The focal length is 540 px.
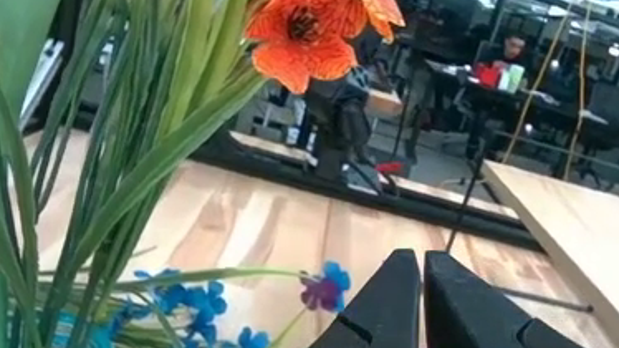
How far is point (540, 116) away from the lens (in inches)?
146.27

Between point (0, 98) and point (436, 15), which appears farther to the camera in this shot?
point (436, 15)

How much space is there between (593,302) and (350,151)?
48.3 centimetres

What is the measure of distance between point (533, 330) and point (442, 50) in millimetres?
4223

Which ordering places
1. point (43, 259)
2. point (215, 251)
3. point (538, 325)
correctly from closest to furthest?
point (538, 325) → point (43, 259) → point (215, 251)

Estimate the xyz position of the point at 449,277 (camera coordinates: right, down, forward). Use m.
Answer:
(0.024, 0.017, 0.088)

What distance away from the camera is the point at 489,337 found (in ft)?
0.22

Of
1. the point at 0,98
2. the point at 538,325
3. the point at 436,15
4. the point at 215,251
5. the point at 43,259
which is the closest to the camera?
the point at 538,325

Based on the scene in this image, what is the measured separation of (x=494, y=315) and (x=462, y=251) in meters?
0.65

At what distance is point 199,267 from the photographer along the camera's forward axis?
503mm

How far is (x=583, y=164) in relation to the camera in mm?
3778

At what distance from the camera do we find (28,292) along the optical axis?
17.9 cm

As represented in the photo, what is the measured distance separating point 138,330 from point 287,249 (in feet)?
0.77

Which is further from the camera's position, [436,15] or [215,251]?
[436,15]

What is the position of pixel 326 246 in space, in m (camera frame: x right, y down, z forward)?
(0.022, 0.081, 0.606)

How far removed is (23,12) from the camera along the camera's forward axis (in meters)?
0.16

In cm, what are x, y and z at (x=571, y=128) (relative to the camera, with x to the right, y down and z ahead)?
(189.2, -33.0, 367.9)

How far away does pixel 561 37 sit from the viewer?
12.818 ft

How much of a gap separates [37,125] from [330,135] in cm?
36.3

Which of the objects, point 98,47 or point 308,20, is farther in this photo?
point 98,47

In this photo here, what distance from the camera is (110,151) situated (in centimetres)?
18.3

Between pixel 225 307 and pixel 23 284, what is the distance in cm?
25.5

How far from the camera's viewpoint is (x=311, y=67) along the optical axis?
0.484 feet
